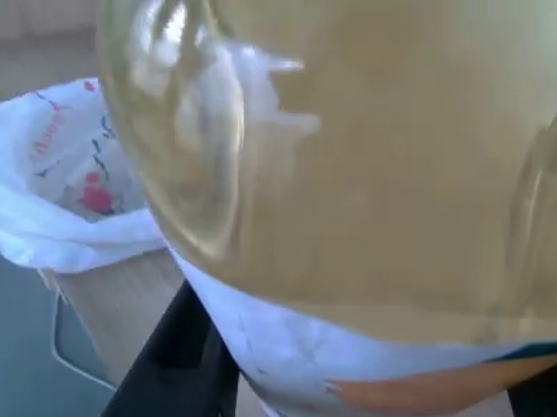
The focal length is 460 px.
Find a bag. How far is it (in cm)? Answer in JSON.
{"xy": [80, 175], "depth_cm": 53.5}
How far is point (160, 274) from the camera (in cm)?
48.9
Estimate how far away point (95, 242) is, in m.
0.46
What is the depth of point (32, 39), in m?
0.80
